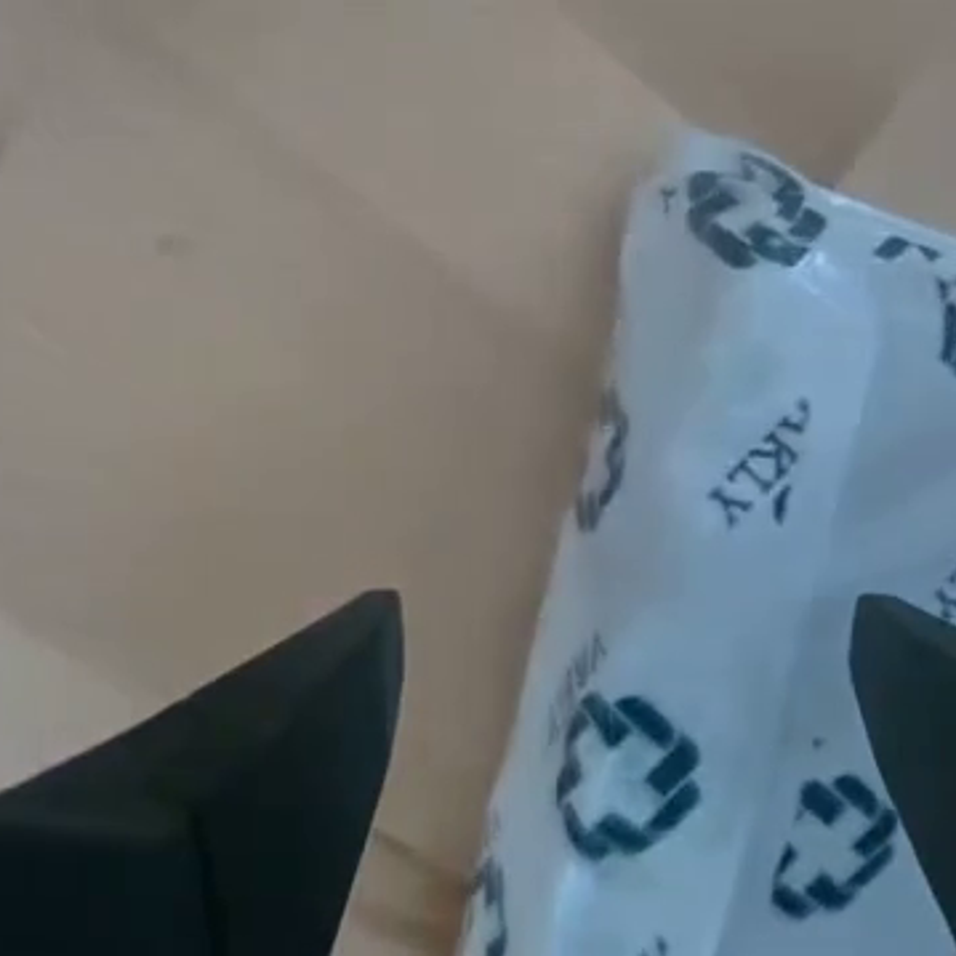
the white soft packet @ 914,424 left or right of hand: Right.
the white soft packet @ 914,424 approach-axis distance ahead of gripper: 0.5 inches.
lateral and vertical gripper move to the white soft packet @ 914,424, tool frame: Right 1.4 inches, then up 0.9 inches.
